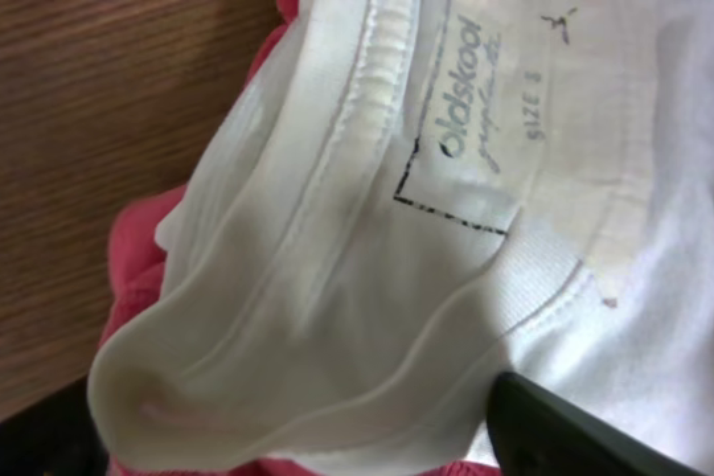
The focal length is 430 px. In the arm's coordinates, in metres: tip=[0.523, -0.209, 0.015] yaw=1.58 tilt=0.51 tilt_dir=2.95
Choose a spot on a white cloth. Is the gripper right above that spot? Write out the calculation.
White cloth: pixel (365, 288)
Where the gripper would land: (303, 394)
Error right in the picture ~ 0.009 m
Error up in the picture ~ 0.024 m
Picture right, in the arm's axes = (cos(yaw), sin(yaw)) = (cos(1.58), sin(1.58)) = (-0.009, 1.000)
Picture up, in the arm's axes = (-sin(yaw), cos(yaw)) = (-1.000, -0.009)
Move = error right * picture right + error up * picture up = 0.009 * (-0.009, 1.000) + 0.024 * (-1.000, -0.009) = (-0.024, 0.009) m
Target = tip + move = (0.523, -0.209) + (-0.024, 0.009) = (0.499, -0.200) m
Distance to move = sqrt((-0.024)**2 + 0.009**2) = 0.026 m
Lined up (within 0.02 m)? 0.026 >= 0.02, so no
